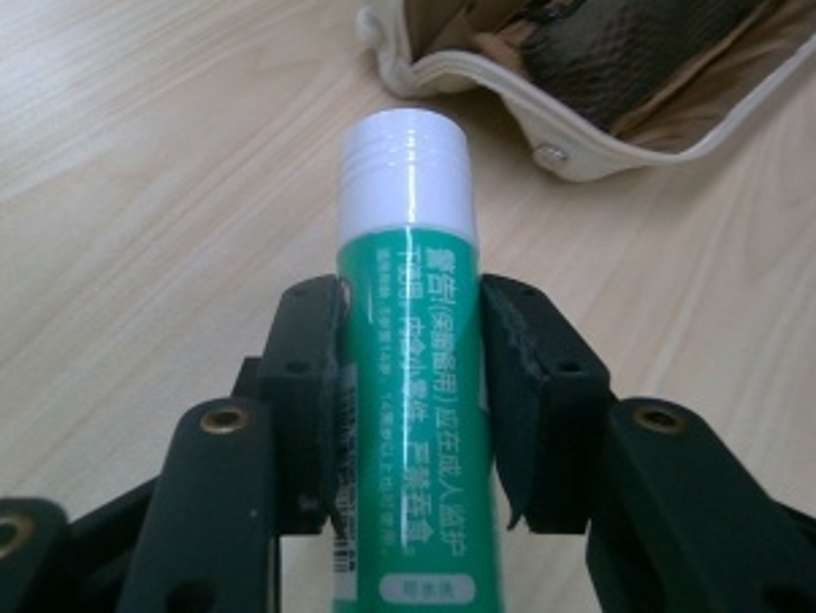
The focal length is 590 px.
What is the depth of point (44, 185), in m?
0.181
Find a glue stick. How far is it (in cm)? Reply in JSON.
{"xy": [418, 565], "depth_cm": 7.8}
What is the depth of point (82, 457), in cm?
13.9
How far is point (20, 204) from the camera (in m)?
0.176
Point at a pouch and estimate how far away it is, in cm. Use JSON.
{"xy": [630, 52], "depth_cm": 18.4}
